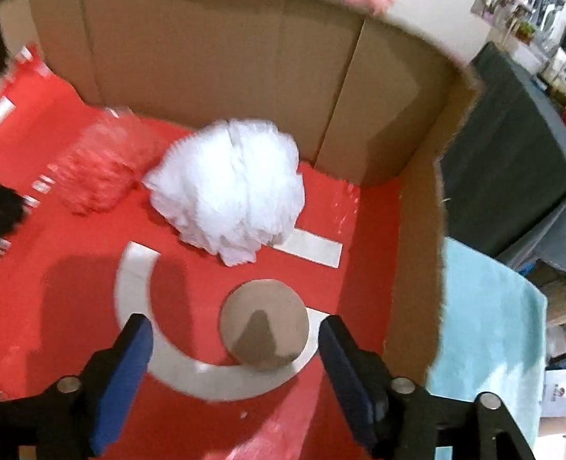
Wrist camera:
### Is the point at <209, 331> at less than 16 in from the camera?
yes

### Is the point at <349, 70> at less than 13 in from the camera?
yes

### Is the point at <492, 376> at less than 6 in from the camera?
no

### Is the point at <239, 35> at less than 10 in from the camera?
yes

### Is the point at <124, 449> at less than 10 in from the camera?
yes

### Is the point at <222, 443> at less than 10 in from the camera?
yes

